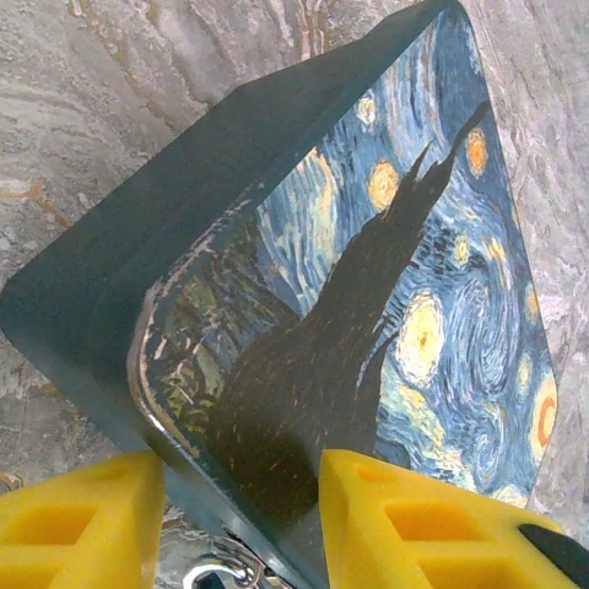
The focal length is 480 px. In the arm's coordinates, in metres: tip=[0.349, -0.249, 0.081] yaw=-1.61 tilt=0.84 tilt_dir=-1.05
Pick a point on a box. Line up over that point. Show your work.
Box: pixel (363, 282)
Going straight down, the gripper lands at: (241, 476)
Offset right in the picture: about 0.027 m
Offset up in the picture: about 0.037 m
Picture right, in the arm's axes = (cos(yaw), sin(yaw)) = (cos(-1.61), sin(-1.61)) = (-0.039, -0.999)
Picture up, in the arm's axes = (-sin(yaw), cos(yaw)) = (0.999, -0.039)
Move = offset right * picture right + offset up * picture up = 0.027 * (-0.039, -0.999) + 0.037 * (0.999, -0.039) = (0.036, -0.028) m
Goal = tip + move = (0.349, -0.249) + (0.036, -0.028) = (0.385, -0.277) m
Distance to move = sqrt(0.036^2 + (-0.028)^2) = 0.046 m
Lined up to begin with (within 0.02 m)? 0.046 >= 0.02, so no
